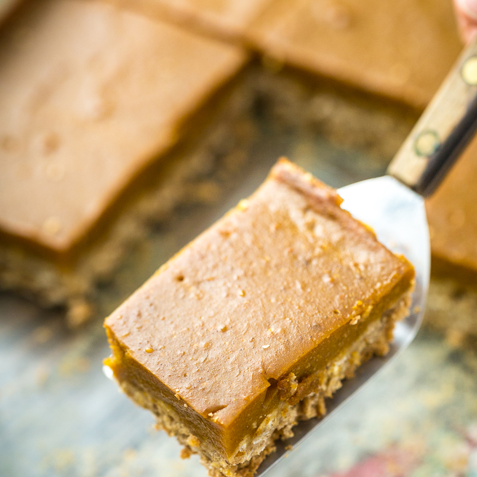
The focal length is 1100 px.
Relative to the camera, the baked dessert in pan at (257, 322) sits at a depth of 25.4 cm.
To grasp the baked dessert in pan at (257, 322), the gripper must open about 4.9 cm.
